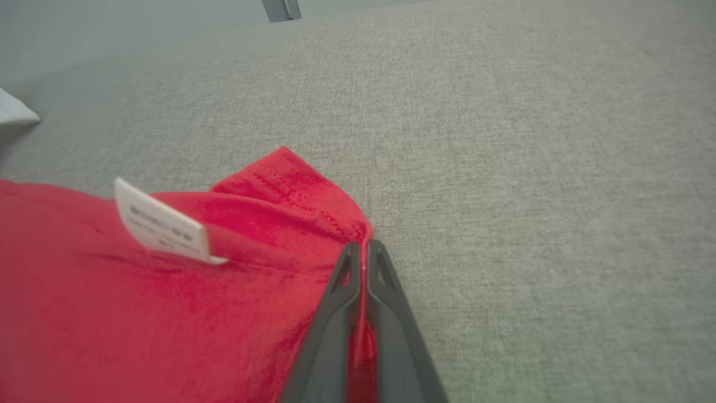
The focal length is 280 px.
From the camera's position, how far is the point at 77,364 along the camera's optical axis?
0.091 m

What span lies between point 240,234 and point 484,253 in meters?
0.089

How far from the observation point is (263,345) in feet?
0.285

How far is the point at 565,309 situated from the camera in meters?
0.079

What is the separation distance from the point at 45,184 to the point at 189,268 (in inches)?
4.55

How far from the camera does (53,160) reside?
154 mm

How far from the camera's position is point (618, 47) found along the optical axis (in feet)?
0.477

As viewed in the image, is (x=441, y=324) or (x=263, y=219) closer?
(x=441, y=324)

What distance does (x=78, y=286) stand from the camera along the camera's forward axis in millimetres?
106

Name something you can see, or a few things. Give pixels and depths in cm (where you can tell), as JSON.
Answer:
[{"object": "red hem", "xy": [291, 184], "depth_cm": 11.6}, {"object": "white tag", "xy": [161, 224]}]

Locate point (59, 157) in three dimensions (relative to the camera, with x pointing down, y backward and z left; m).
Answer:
(-0.040, -0.155, 0.175)

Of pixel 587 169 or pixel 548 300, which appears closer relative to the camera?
pixel 548 300

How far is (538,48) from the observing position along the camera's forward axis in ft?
0.496

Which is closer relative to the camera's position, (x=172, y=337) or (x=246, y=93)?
(x=172, y=337)

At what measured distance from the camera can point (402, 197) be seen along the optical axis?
105 mm

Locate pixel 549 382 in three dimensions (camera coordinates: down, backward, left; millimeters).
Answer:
(41, -71, -51)

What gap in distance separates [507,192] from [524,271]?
31mm

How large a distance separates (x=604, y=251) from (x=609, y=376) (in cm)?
3.8
